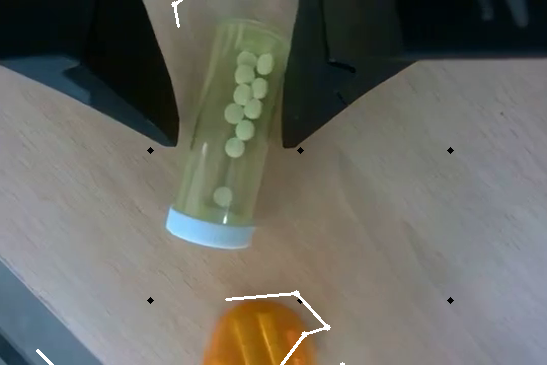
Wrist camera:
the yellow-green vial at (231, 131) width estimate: 21 mm
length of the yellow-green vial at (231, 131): 63 mm
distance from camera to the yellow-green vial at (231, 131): 91 mm
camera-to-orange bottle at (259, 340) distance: 91 mm
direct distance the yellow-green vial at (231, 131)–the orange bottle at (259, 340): 59 mm
